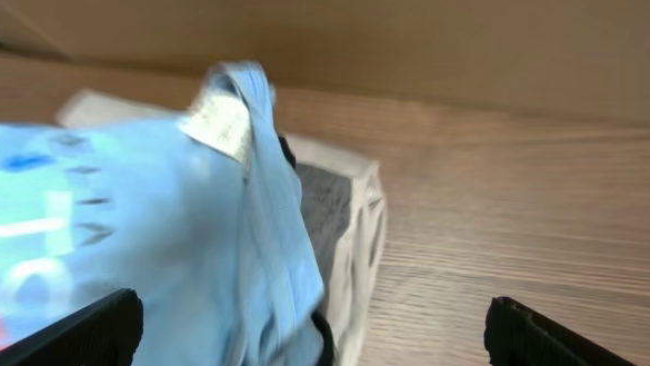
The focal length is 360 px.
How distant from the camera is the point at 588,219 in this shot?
1.116ft

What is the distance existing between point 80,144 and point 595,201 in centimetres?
41.5

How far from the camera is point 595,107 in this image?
1.124ft

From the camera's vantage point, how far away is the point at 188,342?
167 mm

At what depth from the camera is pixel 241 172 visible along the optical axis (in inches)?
6.75

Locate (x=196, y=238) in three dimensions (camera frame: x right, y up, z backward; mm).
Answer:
(-60, -26, -167)

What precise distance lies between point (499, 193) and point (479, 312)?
111 mm

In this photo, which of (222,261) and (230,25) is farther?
(230,25)

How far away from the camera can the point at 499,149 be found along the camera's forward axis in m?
0.357

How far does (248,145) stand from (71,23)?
0.259 meters

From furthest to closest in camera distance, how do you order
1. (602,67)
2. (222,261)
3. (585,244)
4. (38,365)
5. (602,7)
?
1. (585,244)
2. (602,67)
3. (602,7)
4. (222,261)
5. (38,365)

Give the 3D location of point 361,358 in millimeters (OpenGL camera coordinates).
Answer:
(31, -149, -307)

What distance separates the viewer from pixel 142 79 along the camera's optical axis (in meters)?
0.372

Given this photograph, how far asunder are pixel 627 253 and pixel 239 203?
36.0cm

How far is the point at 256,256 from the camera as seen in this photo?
0.535 ft

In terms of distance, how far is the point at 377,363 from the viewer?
0.307 metres

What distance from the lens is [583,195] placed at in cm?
34.6

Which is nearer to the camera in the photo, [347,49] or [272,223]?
[272,223]

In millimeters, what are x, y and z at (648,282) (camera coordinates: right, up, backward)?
(288, -88, -327)

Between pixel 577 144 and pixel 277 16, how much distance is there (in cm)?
31.1

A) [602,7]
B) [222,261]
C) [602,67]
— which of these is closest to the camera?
[222,261]

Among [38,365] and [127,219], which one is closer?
[38,365]

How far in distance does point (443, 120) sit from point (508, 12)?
0.136 meters
